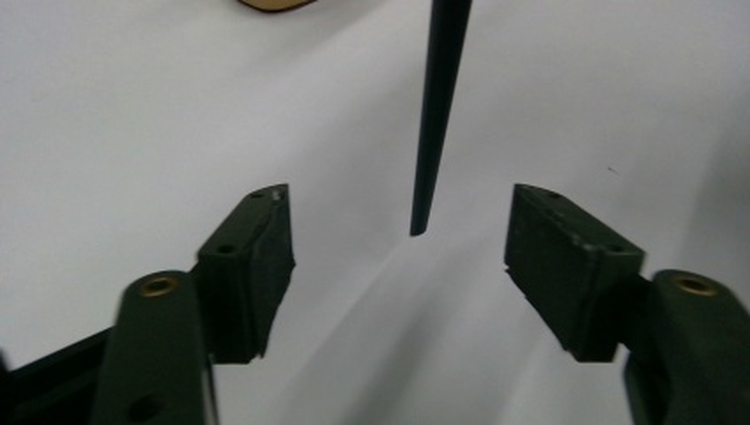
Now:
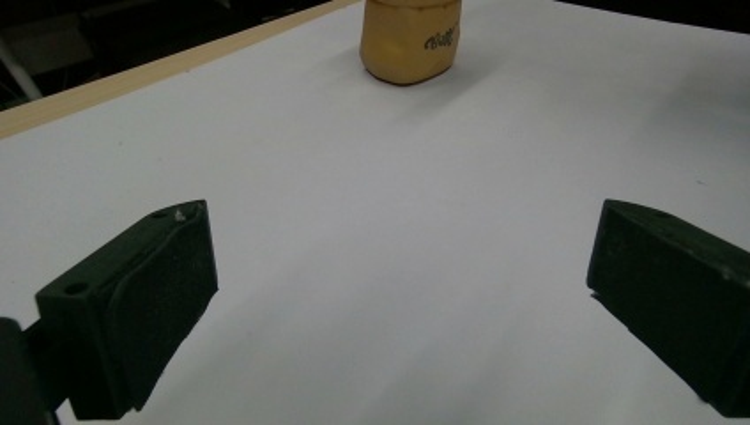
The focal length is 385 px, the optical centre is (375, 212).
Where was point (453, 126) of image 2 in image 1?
[325, 78]
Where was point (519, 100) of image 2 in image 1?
[420, 39]
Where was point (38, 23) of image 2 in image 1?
out of view
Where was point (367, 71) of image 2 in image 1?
out of view
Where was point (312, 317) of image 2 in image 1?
hidden
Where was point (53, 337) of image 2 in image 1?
on the gripper
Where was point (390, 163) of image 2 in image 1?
[224, 137]
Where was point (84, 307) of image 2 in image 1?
on the gripper
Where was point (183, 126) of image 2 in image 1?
out of view
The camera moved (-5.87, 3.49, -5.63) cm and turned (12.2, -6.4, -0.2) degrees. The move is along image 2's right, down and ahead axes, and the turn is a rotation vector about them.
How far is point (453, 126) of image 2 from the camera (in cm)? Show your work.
Same point in image 1: (325, 78)
Lens distortion: small
Without the rotation = (325, 78) rotated by (-12.2, 6.4, 0.2) degrees = (370, 165)
Shift in x = 370 - 453 = -83 px
Pixels from centre = 370 - 375 = -5 px
Depth = (focal length * move right - pixels from centre * move ahead) / shift = (385 * (-5.87) - (-5) * (-5.63)) / (-83) = (-2259.95 - 28.15) / (-83) = -2288.1 / (-83) = 27.6 cm
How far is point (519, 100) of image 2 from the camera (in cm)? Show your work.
Same point in image 1: (420, 39)
Lens distortion: small
Without the rotation = (420, 39) rotated by (-12.2, 6.4, 0.2) degrees = (460, 128)
Shift in x = 460 - 519 = -59 px
Pixels from centre = 460 - 375 = 85 px
Depth = (focal length * move right - pixels from centre * move ahead) / shift = (385 * (-5.87) - 85 * (-5.63)) / (-59) = (-2259.95 - (-478.55)) / (-59) = -1781.4 / (-59) = 30.2 cm
